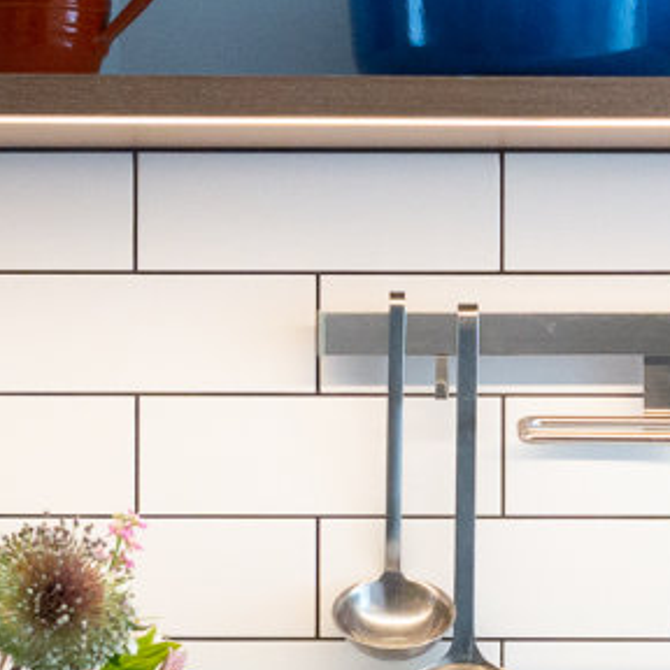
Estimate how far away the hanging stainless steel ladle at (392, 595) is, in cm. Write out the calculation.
Edge pixels: (392, 294), (392, 660)
Real span ≈ 28.6 cm
Apparent span = 660 - 294 = 366 px
Focal length ≈ 2230 px
Depth = focal length * real span / apparent span = 2230 * 28.6 / 366 = 174.3 cm
